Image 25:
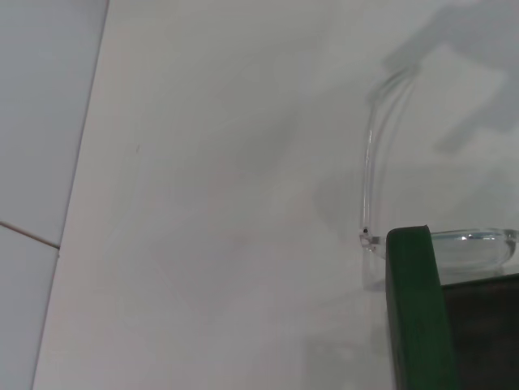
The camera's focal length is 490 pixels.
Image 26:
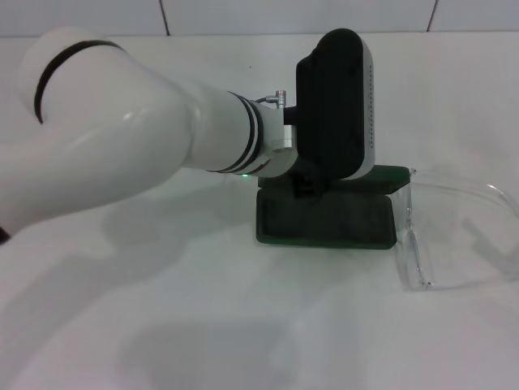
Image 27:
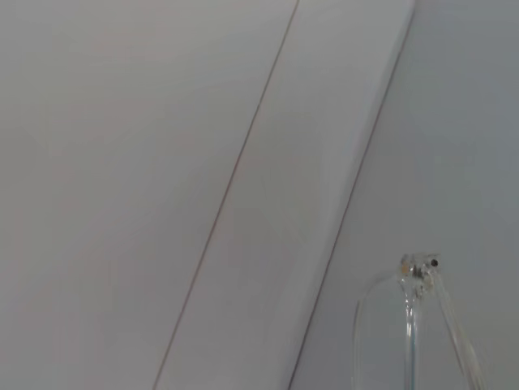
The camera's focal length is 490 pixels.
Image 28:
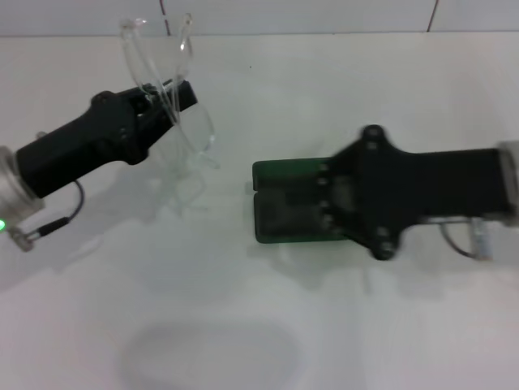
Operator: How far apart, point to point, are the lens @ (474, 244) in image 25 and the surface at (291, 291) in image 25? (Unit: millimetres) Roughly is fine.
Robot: 108
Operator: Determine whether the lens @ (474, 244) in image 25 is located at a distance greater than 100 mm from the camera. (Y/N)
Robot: Y
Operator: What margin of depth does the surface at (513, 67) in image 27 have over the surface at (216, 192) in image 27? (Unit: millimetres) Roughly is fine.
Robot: 274
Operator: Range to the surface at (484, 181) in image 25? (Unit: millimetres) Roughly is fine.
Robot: 272
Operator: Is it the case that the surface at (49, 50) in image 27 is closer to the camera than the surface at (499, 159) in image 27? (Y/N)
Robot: Y
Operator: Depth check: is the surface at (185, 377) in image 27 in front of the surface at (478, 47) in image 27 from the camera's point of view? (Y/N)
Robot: Y
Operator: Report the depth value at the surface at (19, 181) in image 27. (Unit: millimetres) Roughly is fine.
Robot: 375
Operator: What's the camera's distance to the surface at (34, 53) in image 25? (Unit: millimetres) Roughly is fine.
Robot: 454
